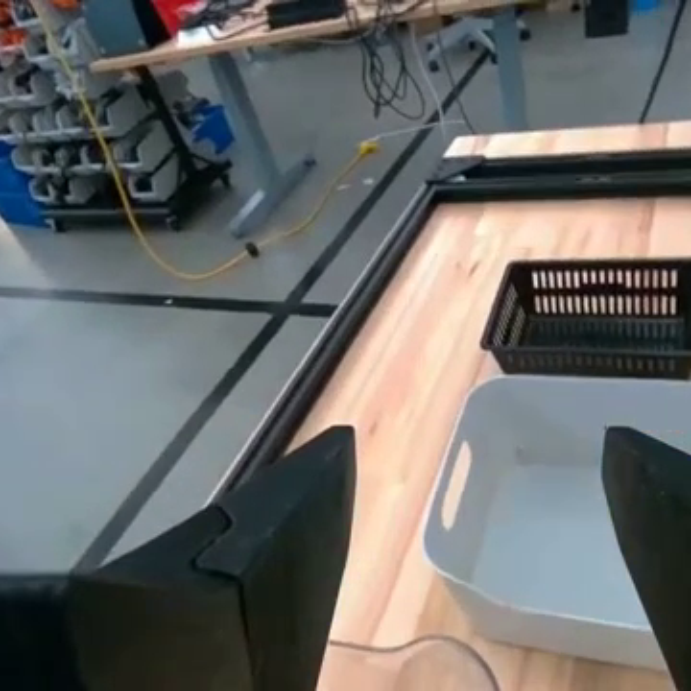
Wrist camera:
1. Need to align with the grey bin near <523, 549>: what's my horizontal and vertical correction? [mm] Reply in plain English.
About 48 millimetres to the right and 192 millimetres down.
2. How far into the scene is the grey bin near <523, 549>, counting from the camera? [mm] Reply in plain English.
It's 384 millimetres away.
